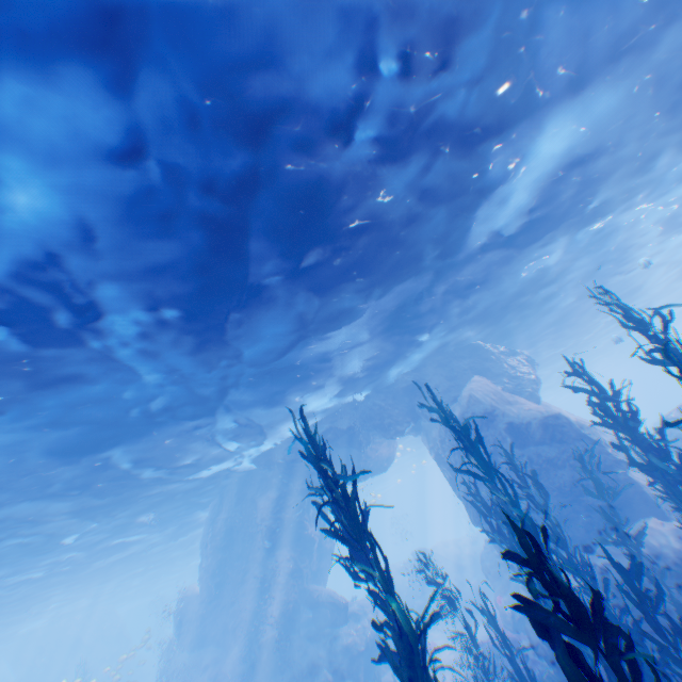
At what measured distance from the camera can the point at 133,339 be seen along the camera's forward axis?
8.83 m

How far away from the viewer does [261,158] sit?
6398mm

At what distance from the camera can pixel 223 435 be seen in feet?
52.6

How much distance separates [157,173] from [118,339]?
4.65 metres

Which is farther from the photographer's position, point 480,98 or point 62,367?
point 62,367

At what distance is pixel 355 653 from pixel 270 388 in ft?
49.5

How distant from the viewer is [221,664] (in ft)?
67.4

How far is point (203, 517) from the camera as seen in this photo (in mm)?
27656

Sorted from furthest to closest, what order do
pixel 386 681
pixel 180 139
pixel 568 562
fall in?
pixel 386 681
pixel 568 562
pixel 180 139

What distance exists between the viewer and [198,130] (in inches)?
222

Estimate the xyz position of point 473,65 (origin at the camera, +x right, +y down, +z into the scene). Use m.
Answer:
(2.56, -5.31, 6.58)

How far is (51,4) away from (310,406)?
50.6 feet

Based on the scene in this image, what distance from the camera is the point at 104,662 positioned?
41.1 metres

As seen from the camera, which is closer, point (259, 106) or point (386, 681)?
point (259, 106)

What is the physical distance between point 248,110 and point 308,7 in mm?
1626

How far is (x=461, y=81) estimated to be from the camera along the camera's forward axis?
6.74 meters

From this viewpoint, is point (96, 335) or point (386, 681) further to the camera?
point (386, 681)

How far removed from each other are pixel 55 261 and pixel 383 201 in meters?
6.99

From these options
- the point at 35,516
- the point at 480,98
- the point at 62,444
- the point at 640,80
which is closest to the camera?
the point at 480,98

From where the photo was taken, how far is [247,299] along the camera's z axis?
30.6 ft

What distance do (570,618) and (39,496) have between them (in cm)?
1809

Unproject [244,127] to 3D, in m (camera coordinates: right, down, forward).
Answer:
(-1.66, -3.67, 5.86)

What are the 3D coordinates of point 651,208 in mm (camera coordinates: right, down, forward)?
(13344, -5699, 14648)
